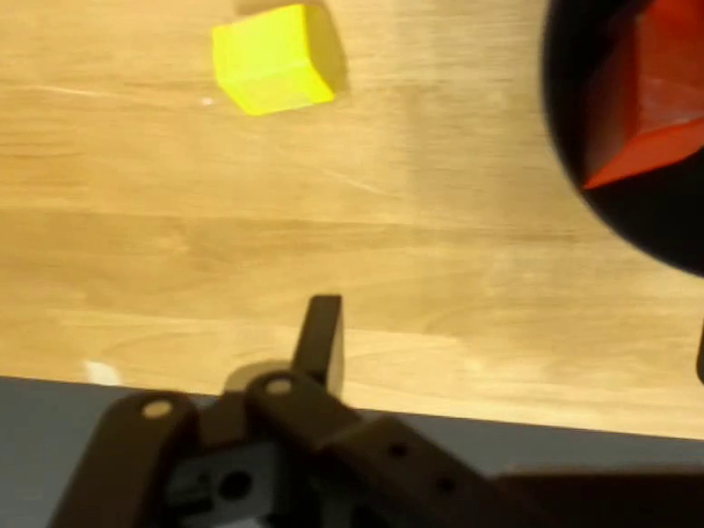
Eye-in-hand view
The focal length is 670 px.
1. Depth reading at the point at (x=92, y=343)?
46.2 centimeters
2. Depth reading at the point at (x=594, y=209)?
23.5 centimeters
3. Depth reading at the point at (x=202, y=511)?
11.4 centimeters
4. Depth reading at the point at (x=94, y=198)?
37.9 centimeters
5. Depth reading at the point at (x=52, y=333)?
46.6 centimeters
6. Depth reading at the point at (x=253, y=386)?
11.5 centimeters
